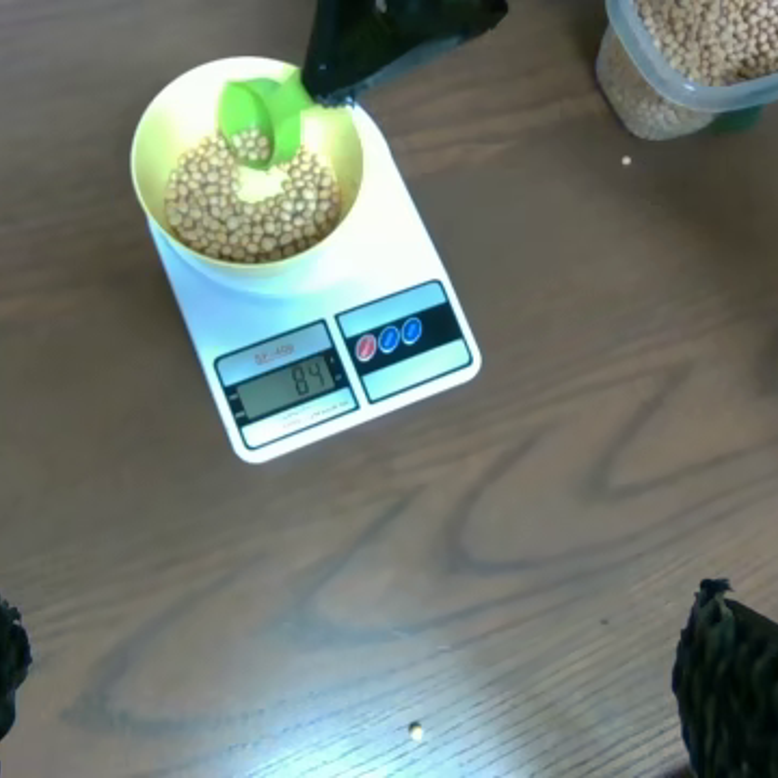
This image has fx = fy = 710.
**Question:** How far apart sideways are the gripper tips and the pale yellow bowl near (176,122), and in what direction?
**Answer:** Seen from the wrist camera, the pale yellow bowl is offset from the fingertips by 96 mm left.

**Question:** sideways move needed to align with the white scale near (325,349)?
**Answer:** The arm's lateral step to align the jaws with the white scale is 19 mm left.

**Question:** Determine the axial distance between the fingertips and the white scale.
**Answer:** For the fingertips to be even with the white scale, the arm must advance 296 mm.

